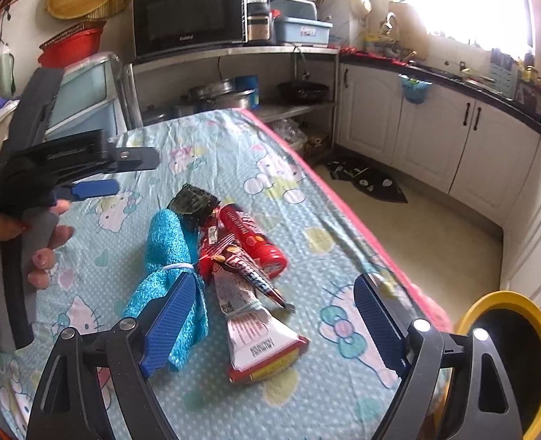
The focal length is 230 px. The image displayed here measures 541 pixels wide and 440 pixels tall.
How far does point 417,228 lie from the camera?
3.371ft

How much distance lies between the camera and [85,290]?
0.631ft

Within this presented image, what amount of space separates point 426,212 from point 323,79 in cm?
105.5

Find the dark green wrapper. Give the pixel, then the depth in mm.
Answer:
(195, 201), 256 mm

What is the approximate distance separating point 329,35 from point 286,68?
1.348ft

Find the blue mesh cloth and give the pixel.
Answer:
[163, 244]

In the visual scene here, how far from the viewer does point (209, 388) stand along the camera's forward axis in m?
0.135

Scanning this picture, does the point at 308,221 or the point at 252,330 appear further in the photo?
the point at 308,221

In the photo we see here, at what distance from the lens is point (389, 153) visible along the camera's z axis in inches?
49.81

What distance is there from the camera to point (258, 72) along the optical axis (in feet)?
4.165

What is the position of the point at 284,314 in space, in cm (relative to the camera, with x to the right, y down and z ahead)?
(1.1, 7.9, 18.4)

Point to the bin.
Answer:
(511,365)

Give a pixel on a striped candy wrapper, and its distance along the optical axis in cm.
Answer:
[250, 270], 17.4 cm

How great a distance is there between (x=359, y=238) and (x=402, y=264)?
2.680 feet

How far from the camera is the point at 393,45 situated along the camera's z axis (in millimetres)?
1113

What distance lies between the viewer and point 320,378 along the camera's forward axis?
0.139m

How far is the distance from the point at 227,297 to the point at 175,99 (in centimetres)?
118.8

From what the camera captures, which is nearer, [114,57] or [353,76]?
[114,57]

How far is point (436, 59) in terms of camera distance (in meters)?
1.032

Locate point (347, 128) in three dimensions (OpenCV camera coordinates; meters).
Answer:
(0.515, -0.607, 1.411)

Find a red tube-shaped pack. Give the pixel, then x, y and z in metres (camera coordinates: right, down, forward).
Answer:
(253, 240), at (-0.015, 0.018, 0.211)

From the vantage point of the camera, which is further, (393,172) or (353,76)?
(393,172)
